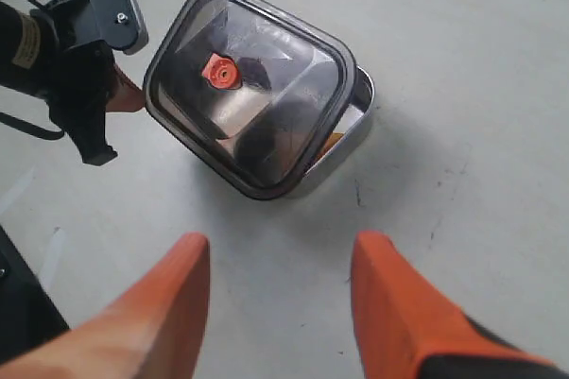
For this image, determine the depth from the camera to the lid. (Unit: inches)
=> Estimated at 18.3 in.
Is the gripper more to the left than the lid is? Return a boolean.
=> False
